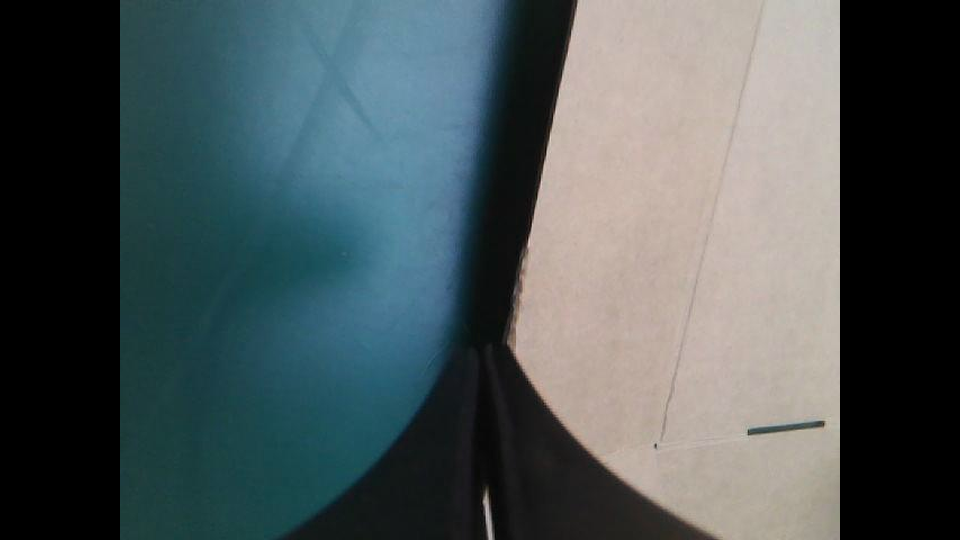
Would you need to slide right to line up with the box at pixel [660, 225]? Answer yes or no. yes
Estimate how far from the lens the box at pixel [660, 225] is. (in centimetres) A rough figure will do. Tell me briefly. Relative to the camera, the box at pixel [660, 225] sits at a depth of 22 centimetres.
